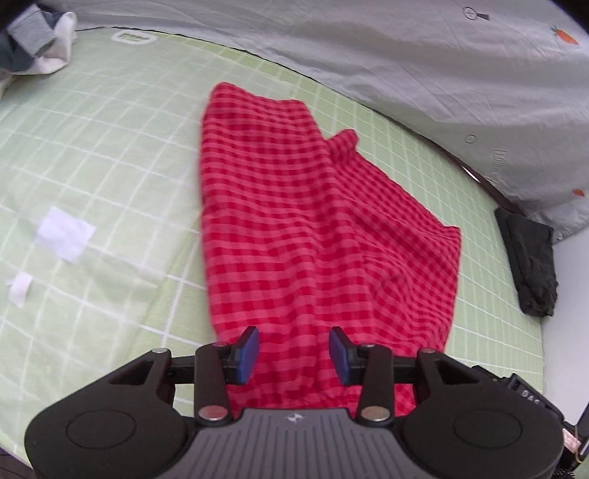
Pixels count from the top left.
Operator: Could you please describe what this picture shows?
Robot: A black two-fingered gripper with blue tips is positioned over a red checked cloth item spread on a pale green gridded surface, with a few other items around the edges.
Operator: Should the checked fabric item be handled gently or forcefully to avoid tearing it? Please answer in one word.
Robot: Gently
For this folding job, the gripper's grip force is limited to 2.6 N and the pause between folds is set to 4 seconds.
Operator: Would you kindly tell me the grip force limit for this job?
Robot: The grip force limit is 2.6 N.
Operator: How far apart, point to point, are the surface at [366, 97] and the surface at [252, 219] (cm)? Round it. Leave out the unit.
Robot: 39
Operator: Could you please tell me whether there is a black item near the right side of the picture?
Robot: Yes, there is a black item near the right side.
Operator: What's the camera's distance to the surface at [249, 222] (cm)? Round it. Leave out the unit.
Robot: 24
